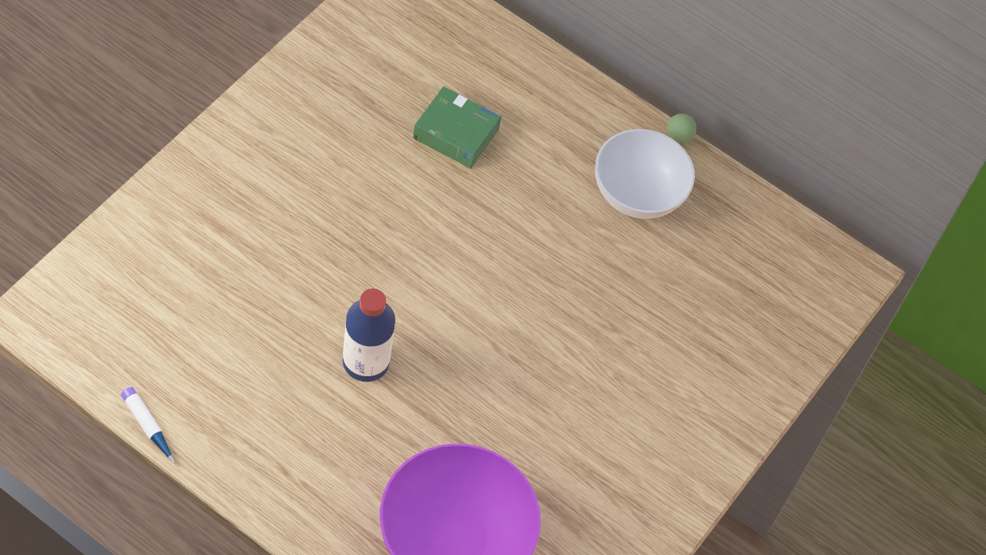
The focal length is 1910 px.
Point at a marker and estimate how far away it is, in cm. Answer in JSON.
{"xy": [145, 420], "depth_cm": 225.5}
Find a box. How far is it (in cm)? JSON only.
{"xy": [457, 127], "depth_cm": 250.6}
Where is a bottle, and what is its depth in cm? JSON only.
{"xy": [368, 337], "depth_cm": 224.3}
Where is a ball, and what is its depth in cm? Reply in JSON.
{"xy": [682, 128], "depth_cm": 254.0}
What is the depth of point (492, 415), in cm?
232.9
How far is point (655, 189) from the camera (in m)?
2.52
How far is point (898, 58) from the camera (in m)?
2.32
